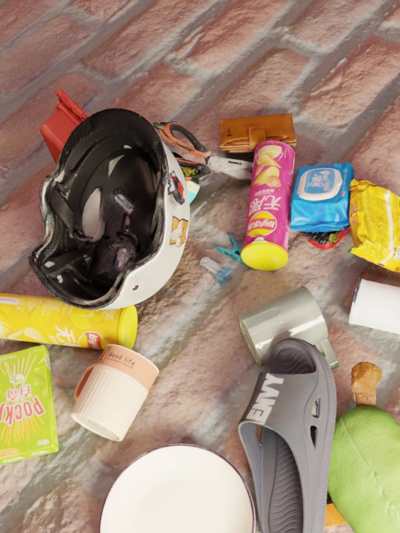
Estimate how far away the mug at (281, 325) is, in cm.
94.7
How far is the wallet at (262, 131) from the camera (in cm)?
116.8
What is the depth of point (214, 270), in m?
1.037
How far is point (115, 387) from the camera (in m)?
0.889
